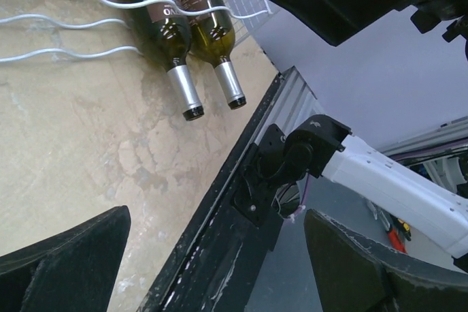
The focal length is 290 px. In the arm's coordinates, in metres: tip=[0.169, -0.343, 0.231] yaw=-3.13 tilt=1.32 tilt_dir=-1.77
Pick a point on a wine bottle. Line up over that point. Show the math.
Wine bottle: at (158, 24)
Spot straight below the gripper: (88, 251)
Offset right in the image ≈ 0.010 m
Offset up in the image ≈ 0.259 m
Image right, in the arm's axes = (cos(yaw), sin(yaw)) = (cos(-3.13), sin(-3.13)) = (-1.000, -0.012)
Image up, in the arm's axes = (-sin(yaw), cos(yaw)) = (0.012, -1.000)
Move = offset right × image right + offset up × image up = 0.010 × (-1.000, -0.012) + 0.259 × (0.012, -1.000) = (-0.007, -0.259) m
New position = tip + move = (0.169, -0.343) + (-0.007, -0.259) = (0.162, -0.602) m
Length of the move = √((-0.007)² + (-0.259)²) = 0.259 m
Lined up to begin with (within 0.02 m)? 0.259 ≥ 0.02, so no
